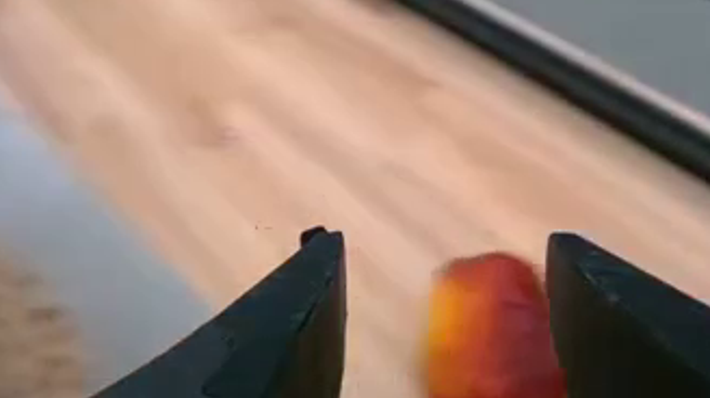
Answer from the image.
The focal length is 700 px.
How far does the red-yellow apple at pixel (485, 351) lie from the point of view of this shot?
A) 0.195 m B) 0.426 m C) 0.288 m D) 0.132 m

C) 0.288 m

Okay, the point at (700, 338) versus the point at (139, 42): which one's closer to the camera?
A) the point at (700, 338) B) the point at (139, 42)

A) the point at (700, 338)

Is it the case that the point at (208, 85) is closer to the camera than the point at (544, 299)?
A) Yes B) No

B) No

